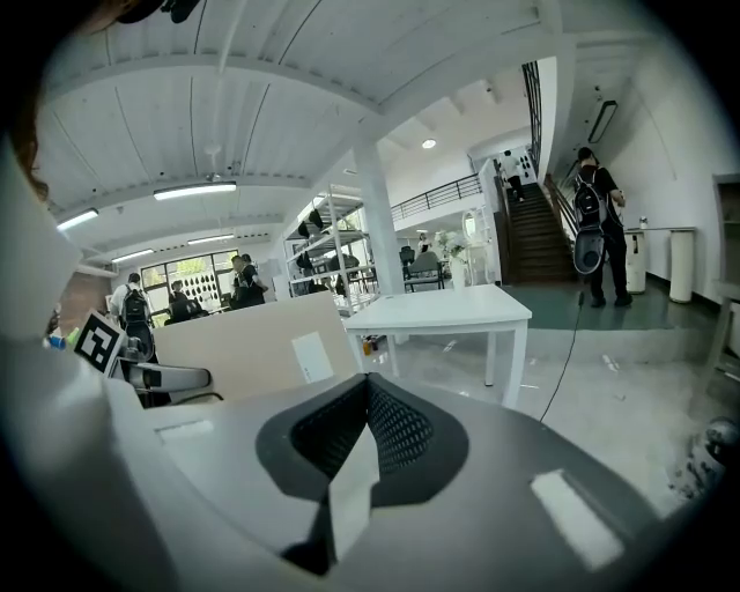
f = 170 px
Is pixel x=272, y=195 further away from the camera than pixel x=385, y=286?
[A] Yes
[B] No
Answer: [A] Yes
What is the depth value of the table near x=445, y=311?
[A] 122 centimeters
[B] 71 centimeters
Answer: [B] 71 centimeters
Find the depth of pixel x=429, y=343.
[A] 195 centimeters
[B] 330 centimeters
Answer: [A] 195 centimeters
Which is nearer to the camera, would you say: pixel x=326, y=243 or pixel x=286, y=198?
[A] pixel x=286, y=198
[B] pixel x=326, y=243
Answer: [B] pixel x=326, y=243
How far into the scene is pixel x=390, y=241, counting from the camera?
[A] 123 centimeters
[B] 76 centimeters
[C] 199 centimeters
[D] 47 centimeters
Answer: [C] 199 centimeters
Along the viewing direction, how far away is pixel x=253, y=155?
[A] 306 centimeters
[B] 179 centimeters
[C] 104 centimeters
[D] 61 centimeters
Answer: [B] 179 centimeters
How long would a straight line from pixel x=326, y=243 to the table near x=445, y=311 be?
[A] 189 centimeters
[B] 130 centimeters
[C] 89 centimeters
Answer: [A] 189 centimeters
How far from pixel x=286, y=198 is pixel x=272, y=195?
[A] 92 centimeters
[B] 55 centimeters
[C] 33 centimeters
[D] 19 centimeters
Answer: [C] 33 centimeters
